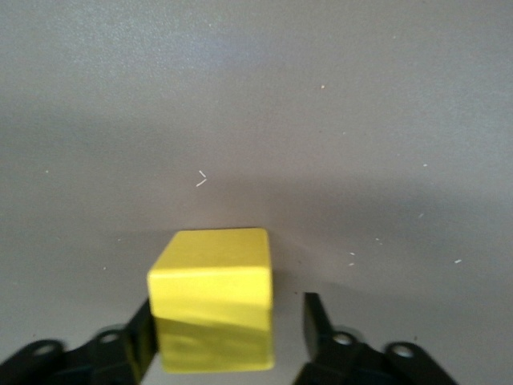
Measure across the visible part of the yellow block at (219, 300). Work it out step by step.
True size ≈ 4.8 cm
Edge pixels: (151, 303), (272, 298)
Apparent size = √((272 − 151)² + (303 − 298)²) = 121 px
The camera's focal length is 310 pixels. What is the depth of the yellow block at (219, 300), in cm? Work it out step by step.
Depth = focal length × true size ÷ apparent size = 310 × 4.8 ÷ 121 = 12.3 cm
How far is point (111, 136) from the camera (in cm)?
16.1
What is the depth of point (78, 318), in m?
0.185
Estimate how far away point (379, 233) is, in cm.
16.9
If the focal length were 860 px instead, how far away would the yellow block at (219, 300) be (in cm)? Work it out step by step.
Depth = focal length × true size ÷ apparent size = 860 × 4.8 ÷ 121 = 34.1 cm
